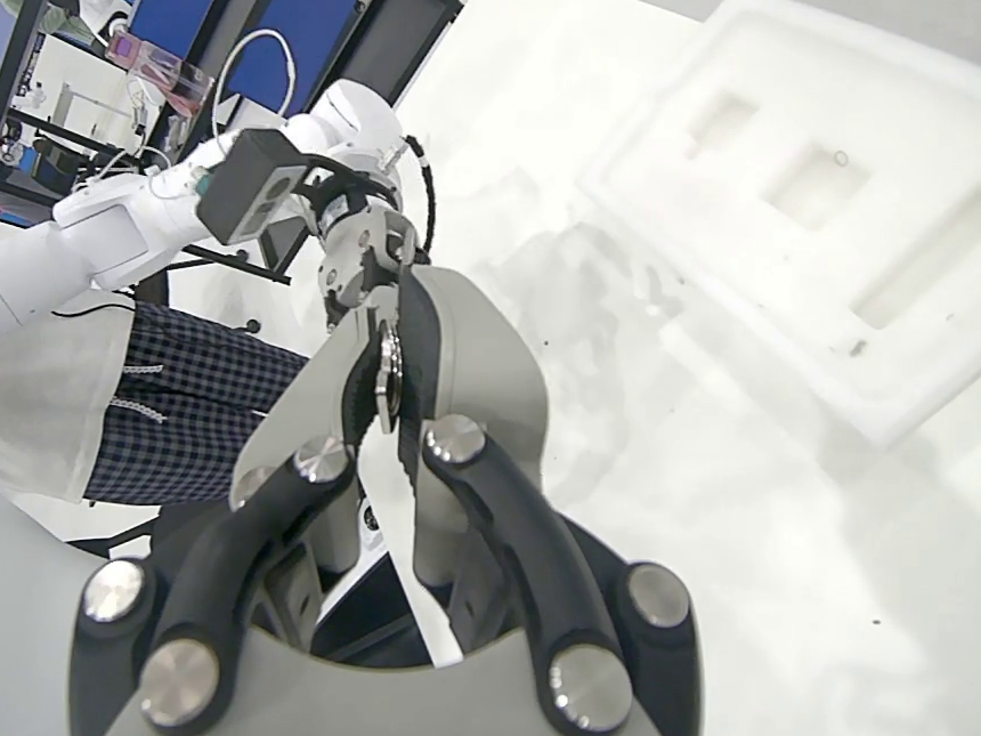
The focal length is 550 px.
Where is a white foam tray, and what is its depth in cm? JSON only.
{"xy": [880, 202], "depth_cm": 33.2}
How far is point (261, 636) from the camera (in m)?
0.063
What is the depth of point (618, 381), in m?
0.463
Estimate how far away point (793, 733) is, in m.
0.313
